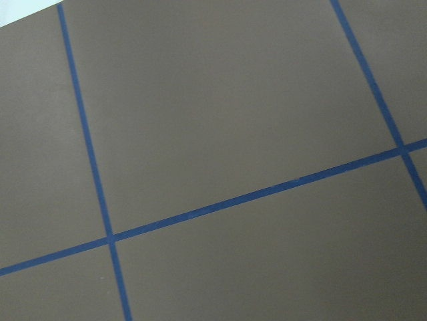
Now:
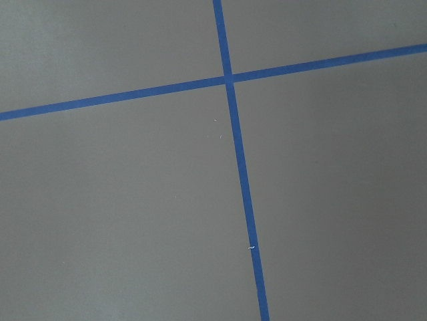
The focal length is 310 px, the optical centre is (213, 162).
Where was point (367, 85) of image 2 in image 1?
[227, 230]
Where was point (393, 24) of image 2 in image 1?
[243, 172]
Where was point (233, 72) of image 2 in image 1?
[114, 233]
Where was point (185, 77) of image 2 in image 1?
[76, 241]
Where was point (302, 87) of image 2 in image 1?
[172, 239]
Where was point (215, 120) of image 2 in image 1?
[102, 277]
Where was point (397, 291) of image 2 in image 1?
out of view
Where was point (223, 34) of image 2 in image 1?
[104, 200]
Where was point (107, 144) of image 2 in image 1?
[18, 307]
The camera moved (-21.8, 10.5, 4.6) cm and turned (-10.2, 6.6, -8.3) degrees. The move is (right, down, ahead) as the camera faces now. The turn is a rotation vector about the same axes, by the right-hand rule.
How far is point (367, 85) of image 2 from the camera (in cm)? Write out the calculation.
Same point in image 1: (227, 230)
Lens distortion: small
With the camera's turn undone = (227, 230) rotated by (10.2, -6.6, 8.3) degrees = (186, 173)
Disparity in x = 186 − 367 = -181 px
Pixels from centre = 186 − 213 = -27 px
Depth = (focal length × move right − pixels from centre × move ahead) ÷ disparity = (310 × (-21.8) − (-27) × 4.6) ÷ (-181) = (-6758 − (-124.2)) ÷ (-181) = -6633.8 ÷ (-181) = 36.7 cm
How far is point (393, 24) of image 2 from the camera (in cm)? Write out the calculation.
Same point in image 1: (243, 172)
Lens distortion: small
With the camera's turn undone = (243, 172) rotated by (10.2, -6.6, 8.3) degrees = (210, 118)
Disparity in x = 210 − 393 = -183 px
Pixels from centre = 210 − 213 = -3 px
Depth = (focal length × move right − pixels from centre × move ahead) ÷ disparity = (310 × (-21.8) − (-3) × 4.6) ÷ (-183) = (-6758 − (-13.8)) ÷ (-183) = -6744.2 ÷ (-183) = 36.9 cm
